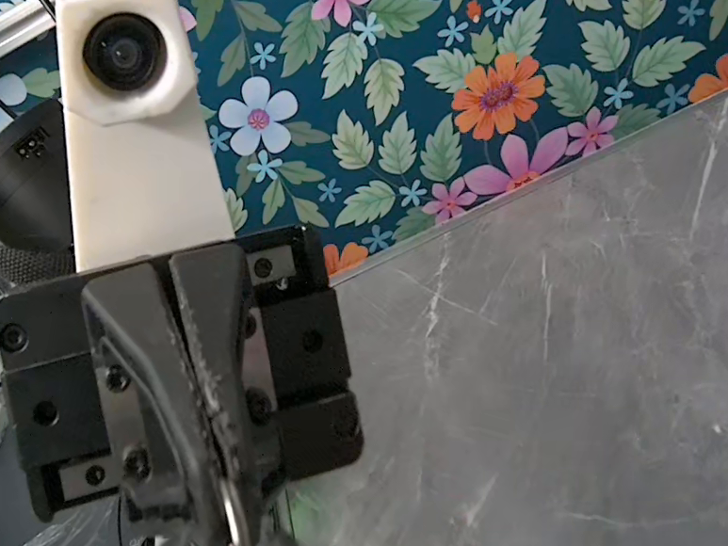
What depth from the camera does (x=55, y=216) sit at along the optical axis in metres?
0.231

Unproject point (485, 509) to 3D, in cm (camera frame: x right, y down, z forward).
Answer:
(7.8, 15.4, 50.4)

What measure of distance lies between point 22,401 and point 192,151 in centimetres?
8.5

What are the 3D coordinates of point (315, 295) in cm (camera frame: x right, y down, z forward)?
(-1.6, 0.6, 20.5)

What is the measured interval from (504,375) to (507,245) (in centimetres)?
15.4

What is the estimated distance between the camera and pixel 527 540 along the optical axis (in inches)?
18.94

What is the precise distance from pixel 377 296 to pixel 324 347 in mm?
492

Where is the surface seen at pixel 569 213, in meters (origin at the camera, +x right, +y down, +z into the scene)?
(0.193, -0.061, 0.690)

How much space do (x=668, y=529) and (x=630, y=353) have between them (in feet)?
0.435

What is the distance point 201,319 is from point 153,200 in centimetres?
4.9

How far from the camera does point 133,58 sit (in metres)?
0.164

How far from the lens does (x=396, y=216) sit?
0.804m

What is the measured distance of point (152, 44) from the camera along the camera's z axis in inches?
6.50

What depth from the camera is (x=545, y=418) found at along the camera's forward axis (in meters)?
0.541

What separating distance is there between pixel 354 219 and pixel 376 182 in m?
0.052

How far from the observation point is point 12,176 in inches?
8.95

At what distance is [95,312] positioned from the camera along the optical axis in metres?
0.149

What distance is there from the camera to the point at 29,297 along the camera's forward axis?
0.532 feet
